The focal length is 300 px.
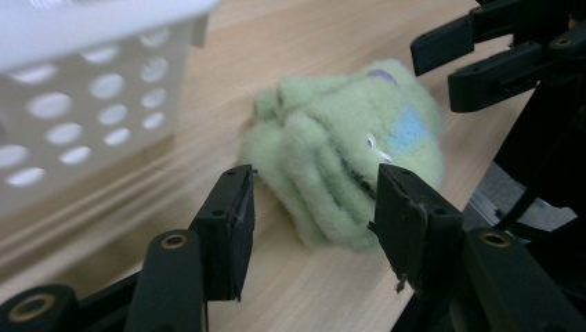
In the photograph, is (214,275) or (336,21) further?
(336,21)

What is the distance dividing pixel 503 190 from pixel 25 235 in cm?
149.6

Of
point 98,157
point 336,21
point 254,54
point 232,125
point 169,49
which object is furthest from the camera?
point 336,21

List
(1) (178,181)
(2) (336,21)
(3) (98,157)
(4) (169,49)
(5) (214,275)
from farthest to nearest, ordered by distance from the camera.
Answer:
1. (2) (336,21)
2. (1) (178,181)
3. (3) (98,157)
4. (4) (169,49)
5. (5) (214,275)

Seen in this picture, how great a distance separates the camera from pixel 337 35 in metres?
0.236

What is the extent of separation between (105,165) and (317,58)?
151 millimetres

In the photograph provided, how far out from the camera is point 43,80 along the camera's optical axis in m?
0.071

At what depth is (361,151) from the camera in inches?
4.43

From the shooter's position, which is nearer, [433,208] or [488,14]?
[433,208]

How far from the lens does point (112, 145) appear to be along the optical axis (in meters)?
0.115

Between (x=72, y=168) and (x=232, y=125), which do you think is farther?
(x=232, y=125)

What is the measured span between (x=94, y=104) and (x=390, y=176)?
0.092 m

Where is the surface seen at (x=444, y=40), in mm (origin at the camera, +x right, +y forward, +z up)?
(96, 188, 79)

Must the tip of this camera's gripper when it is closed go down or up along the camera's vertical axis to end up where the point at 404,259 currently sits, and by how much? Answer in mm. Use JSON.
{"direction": "down", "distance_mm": 18}

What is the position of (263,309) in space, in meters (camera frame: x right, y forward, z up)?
(-0.012, 0.124, -0.060)

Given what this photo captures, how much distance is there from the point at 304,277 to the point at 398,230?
0.221 feet

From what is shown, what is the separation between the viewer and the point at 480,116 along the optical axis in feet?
0.845

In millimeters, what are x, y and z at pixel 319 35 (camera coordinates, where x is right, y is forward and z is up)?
(22, 226, 99)

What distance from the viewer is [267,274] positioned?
0.131m

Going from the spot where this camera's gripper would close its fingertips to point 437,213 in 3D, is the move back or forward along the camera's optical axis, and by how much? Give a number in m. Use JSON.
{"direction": "back", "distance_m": 0.042}

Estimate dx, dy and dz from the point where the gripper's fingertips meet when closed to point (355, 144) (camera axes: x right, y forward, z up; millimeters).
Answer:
(14, 3, 15)

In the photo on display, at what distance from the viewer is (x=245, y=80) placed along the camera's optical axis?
0.178 meters

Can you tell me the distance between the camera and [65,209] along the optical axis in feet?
0.374

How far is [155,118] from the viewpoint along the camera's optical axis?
12.0 cm

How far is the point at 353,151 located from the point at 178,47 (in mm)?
71

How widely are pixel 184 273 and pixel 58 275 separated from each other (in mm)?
80

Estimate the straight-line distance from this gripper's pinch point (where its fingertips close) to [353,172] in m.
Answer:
0.014
